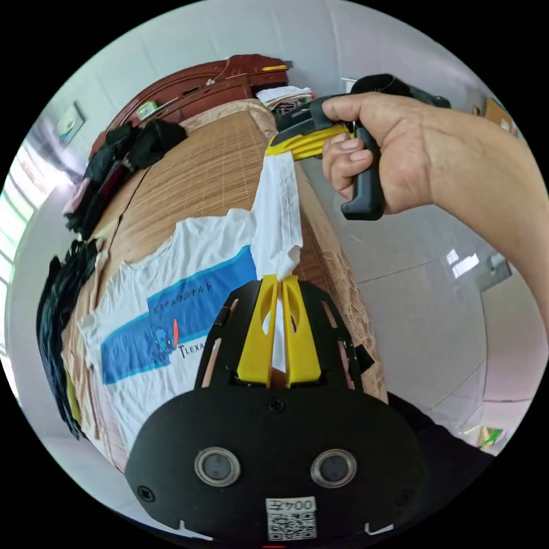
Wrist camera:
**Camera-to-pixel (373, 260) range?**
roughly 102 cm

**Camera-to-pixel (358, 246) range?**
roughly 107 cm

**Camera-to-pixel (150, 257) range?**
roughly 42 cm

**Camera-to-pixel (414, 338) range?**
roughly 81 cm

